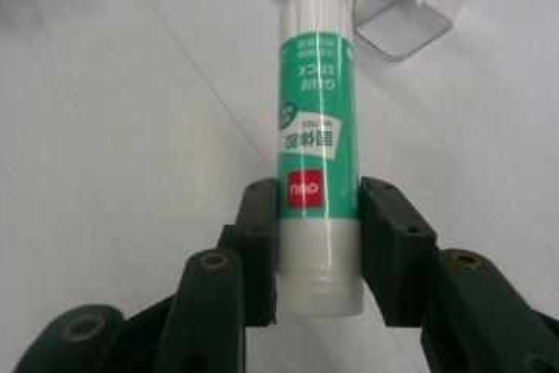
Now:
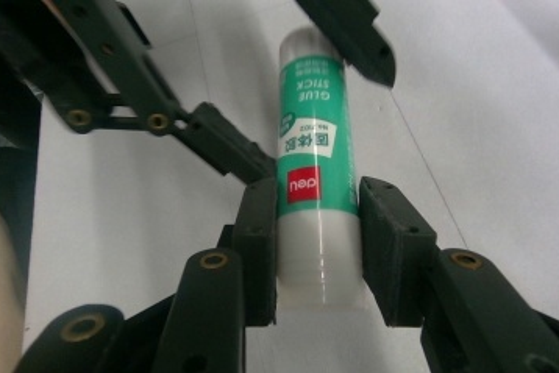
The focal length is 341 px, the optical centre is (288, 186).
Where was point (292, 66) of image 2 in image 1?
moved
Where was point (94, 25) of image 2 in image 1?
out of view
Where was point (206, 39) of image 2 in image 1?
[30, 20]
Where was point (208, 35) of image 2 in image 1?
[30, 17]
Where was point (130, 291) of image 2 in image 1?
out of view
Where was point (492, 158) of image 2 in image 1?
[231, 50]
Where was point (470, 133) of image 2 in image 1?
[218, 40]
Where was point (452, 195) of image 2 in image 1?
[209, 74]
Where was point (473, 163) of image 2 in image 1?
[221, 55]
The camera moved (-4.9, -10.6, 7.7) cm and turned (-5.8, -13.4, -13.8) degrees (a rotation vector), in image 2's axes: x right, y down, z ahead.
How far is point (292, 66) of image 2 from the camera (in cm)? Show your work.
Same point in image 1: it moved, so can't triangulate
Estimated depth ≈ 9.8 cm
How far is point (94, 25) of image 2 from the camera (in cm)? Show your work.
Same point in image 1: out of view, so can't triangulate
Estimated depth ≈ 9.1 cm
